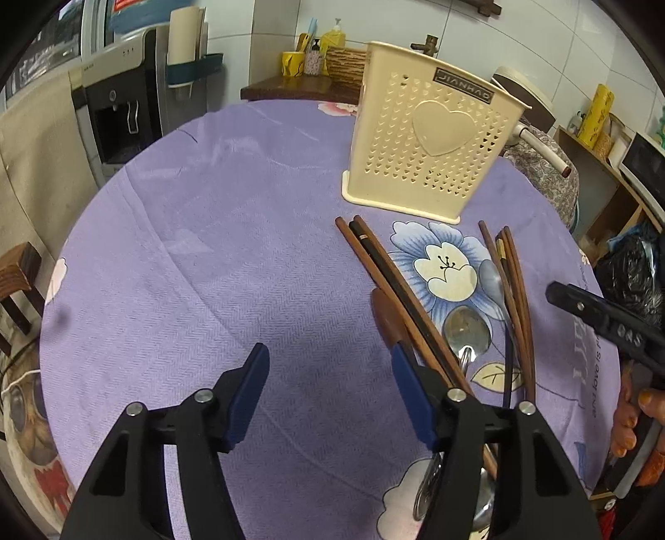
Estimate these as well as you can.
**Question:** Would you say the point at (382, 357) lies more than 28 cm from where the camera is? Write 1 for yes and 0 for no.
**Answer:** 0

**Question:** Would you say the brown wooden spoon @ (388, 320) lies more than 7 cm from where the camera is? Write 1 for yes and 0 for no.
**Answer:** 1

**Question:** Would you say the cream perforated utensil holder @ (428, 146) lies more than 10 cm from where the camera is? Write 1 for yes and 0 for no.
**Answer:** 1

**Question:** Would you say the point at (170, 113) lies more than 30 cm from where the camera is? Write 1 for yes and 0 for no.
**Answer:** 1

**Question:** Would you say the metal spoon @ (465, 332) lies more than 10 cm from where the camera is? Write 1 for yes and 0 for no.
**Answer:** 1

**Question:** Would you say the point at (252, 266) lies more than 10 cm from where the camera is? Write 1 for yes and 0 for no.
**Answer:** 1

